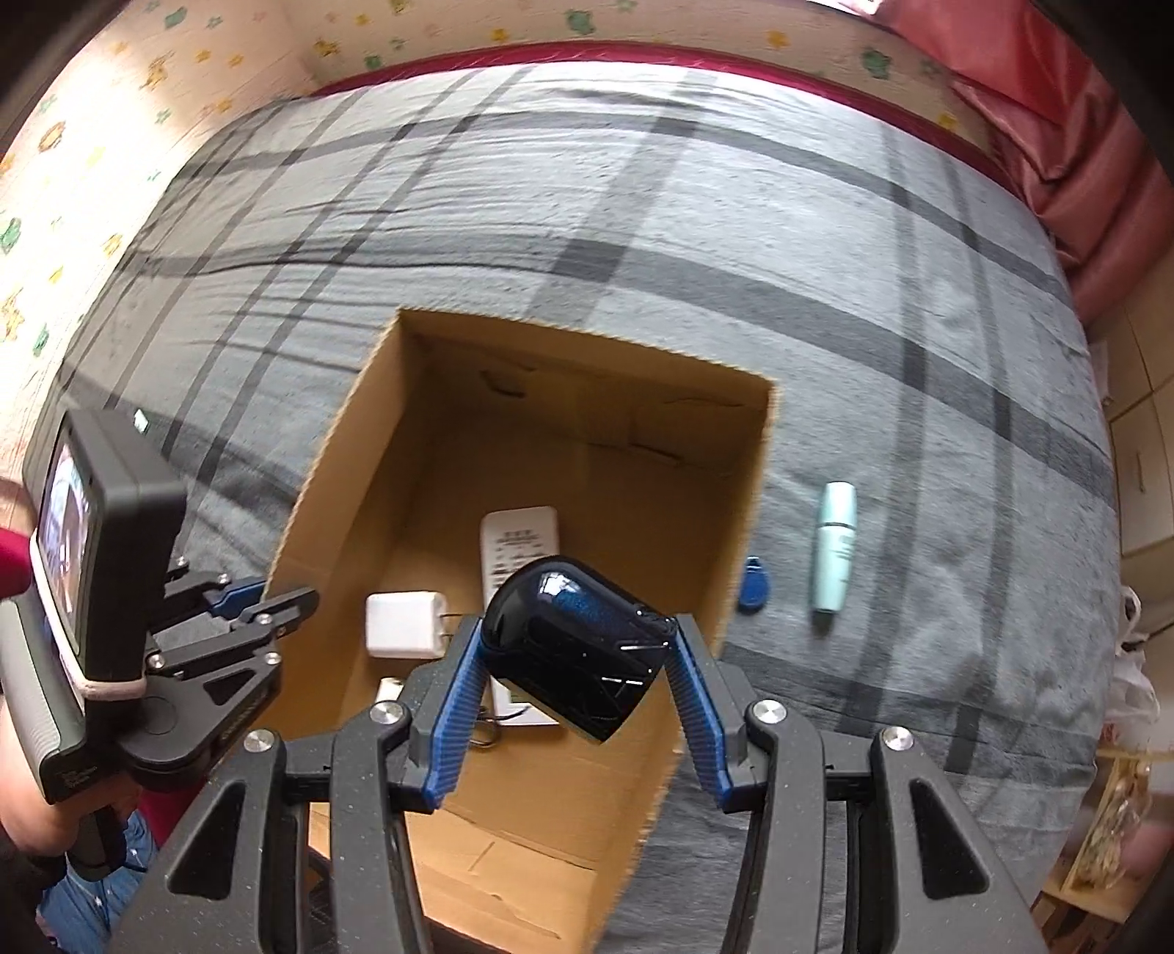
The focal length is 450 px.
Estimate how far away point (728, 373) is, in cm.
19.5
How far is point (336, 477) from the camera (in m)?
0.220
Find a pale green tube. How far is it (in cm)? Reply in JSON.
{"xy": [835, 547], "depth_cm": 25.5}
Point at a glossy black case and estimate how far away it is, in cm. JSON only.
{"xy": [580, 646], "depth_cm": 9.4}
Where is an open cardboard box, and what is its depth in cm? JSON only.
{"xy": [742, 529], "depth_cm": 18.4}
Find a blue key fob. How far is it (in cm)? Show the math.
Pixel: (756, 584)
Edges: (751, 614), (759, 558)
Apparent size = √((759 - 751)² + (614 - 558)²) = 57 px
Actual size ≈ 3.6 cm
Distance = focal length × actual size / apparent size = 450 × 3.6 / 57 = 28.4 cm
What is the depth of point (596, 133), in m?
0.428
